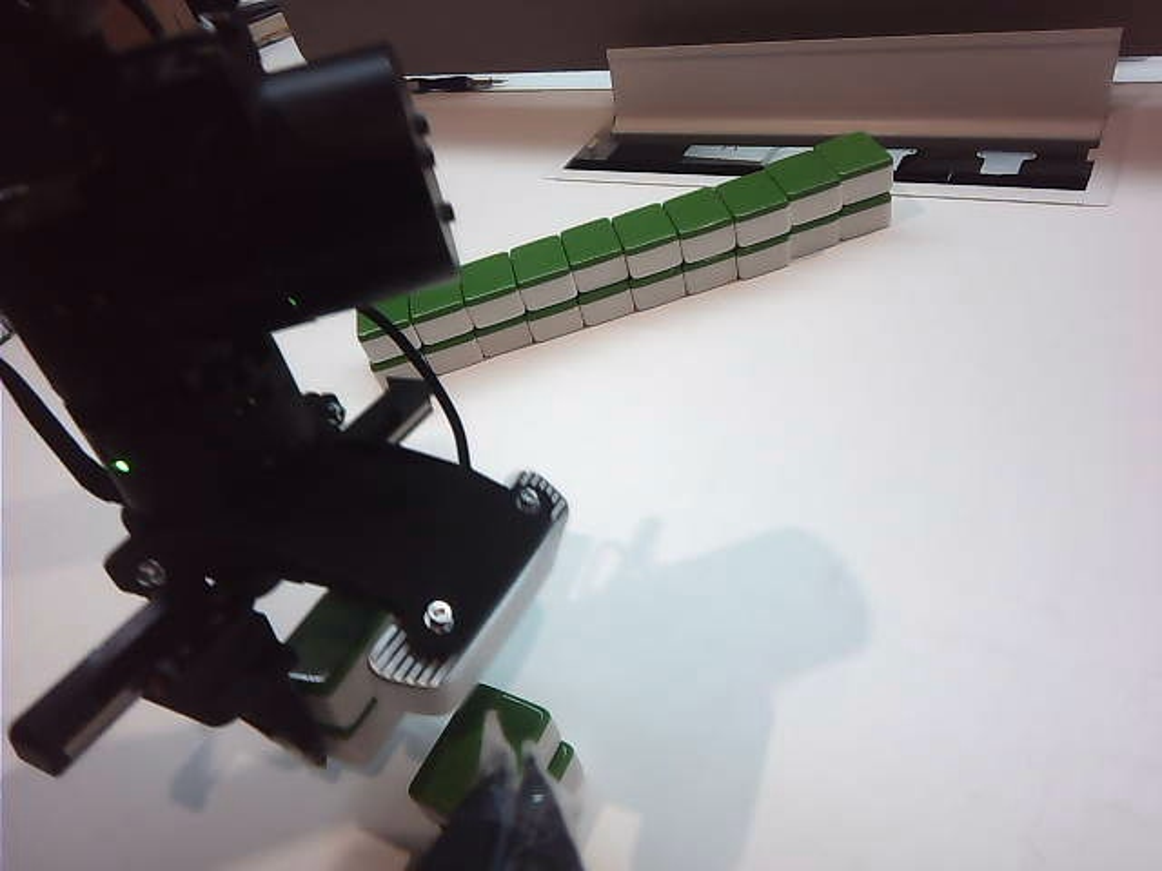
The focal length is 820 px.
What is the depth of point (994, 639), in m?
0.307
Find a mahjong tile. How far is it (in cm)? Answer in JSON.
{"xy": [334, 661], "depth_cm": 26.5}
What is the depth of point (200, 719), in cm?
22.7
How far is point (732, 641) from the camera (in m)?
0.331
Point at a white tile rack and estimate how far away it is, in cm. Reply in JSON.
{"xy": [852, 82], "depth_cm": 59.2}
